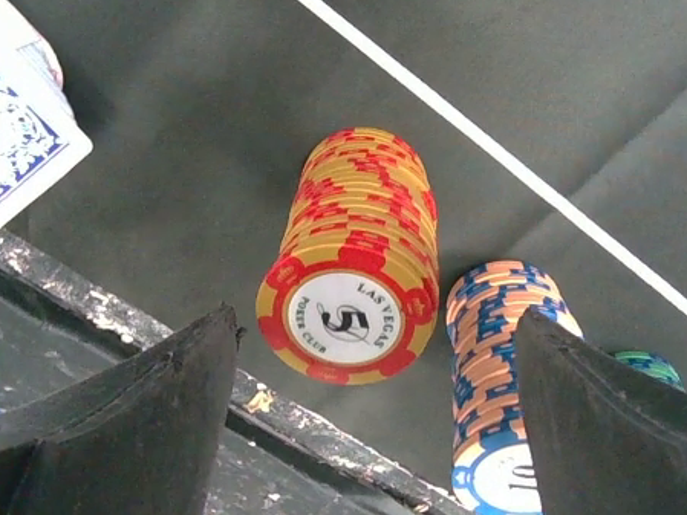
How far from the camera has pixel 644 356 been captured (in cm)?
21.2

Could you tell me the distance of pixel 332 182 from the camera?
0.152 meters

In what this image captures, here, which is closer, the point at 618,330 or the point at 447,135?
the point at 447,135

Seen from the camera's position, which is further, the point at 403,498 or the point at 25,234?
the point at 403,498

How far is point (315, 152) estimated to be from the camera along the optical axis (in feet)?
0.601

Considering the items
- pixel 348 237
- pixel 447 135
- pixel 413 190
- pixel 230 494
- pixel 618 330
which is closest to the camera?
pixel 348 237

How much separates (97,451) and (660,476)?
0.069m

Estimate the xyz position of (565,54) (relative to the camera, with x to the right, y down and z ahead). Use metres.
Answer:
(0.062, -0.057, 0.162)

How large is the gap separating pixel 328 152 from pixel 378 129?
0.018m

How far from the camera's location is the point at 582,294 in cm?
20.3

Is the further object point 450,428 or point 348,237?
point 450,428

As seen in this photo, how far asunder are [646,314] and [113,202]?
0.616ft

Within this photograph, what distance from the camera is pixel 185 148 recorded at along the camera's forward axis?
0.630 ft

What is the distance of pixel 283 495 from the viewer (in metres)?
0.288

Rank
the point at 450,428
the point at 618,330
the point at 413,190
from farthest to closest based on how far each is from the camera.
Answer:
the point at 450,428 → the point at 618,330 → the point at 413,190

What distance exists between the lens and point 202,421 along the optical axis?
0.121m

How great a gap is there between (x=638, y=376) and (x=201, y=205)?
14.7 centimetres

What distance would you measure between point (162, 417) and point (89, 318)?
0.173 metres

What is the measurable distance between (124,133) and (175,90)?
23 millimetres

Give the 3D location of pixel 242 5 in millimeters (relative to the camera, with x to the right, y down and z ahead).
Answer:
(-28, -70, 167)

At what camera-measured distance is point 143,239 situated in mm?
212

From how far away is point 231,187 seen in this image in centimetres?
19.8

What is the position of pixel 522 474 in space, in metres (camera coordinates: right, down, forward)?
(0.047, 0.057, 0.155)
